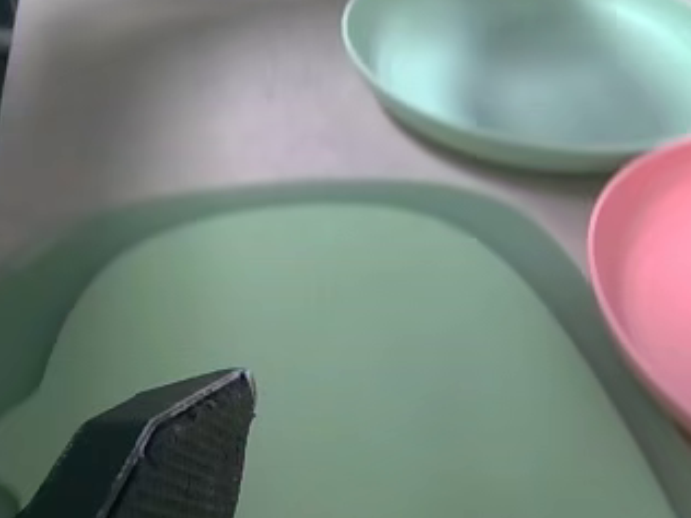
Identify the one closer to the camera: point (471, 64) or point (162, 298).
Point (162, 298).
How distant is point (447, 169) from point (490, 199)?
2.7 centimetres.
Check whether the distance from the camera to point (460, 274) is below 13 centimetres.
No.
How far are point (162, 298) and point (471, 64) from each other?
21.2 centimetres.
Depth reading at point (490, 199)?
34.9 centimetres.
Under 60 centimetres from the camera, point (462, 114)?
Yes.
